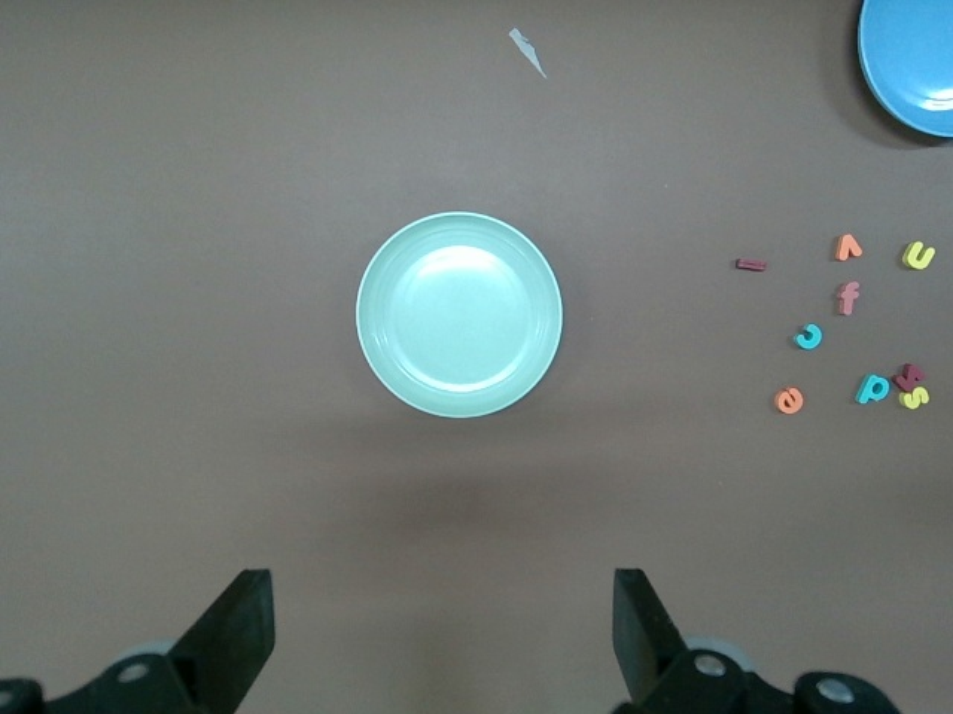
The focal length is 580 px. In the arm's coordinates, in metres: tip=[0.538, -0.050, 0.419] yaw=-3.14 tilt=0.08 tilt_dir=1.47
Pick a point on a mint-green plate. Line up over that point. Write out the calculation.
Mint-green plate: pixel (457, 296)
Where the gripper would land: (474, 356)
Error right in the picture ≈ -0.016 m
Error up in the picture ≈ 0.059 m
Picture right, in the arm's axes = (cos(yaw), sin(yaw)) = (cos(-3.14), sin(-3.14)) = (-1.000, -0.002)
Picture up, in the arm's axes = (-sin(yaw), cos(yaw)) = (0.002, -1.000)
Move = error right · picture right + error up · picture up = -0.016 · (-1.000, -0.002) + 0.059 · (0.002, -1.000) = (0.016, -0.059) m
Target = tip + move = (0.538, -0.050) + (0.016, -0.059) = (0.554, -0.109) m
Length of the move = √(0.016² + (-0.059)²) = 0.061 m
Lined up before moving (within 0.02 m)? 0.061 ≥ 0.02, so no
